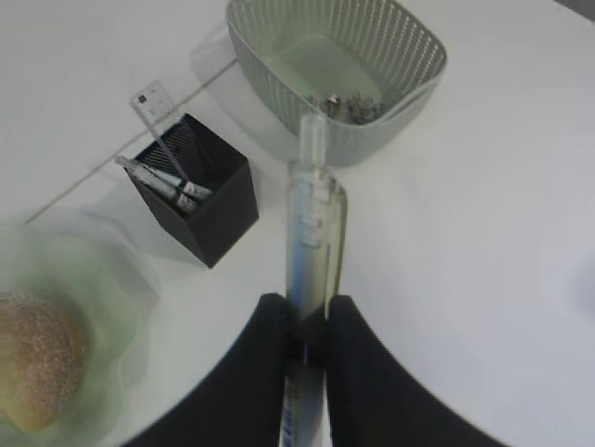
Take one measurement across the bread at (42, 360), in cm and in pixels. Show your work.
Real size ~ 9.7 cm
Edges: (42, 300), (42, 428)
Size in pixels = 428 - 300 = 128 px
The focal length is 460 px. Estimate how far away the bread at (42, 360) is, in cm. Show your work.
Distance = focal length * real size / size in pixels = 460 * 9.7 / 128 = 34.9 cm
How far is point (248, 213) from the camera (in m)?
0.436
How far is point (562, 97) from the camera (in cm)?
53.7
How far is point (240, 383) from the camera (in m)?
0.079
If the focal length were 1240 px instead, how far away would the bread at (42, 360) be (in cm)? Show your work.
Distance = focal length * real size / size in pixels = 1240 * 9.7 / 128 = 94.0 cm
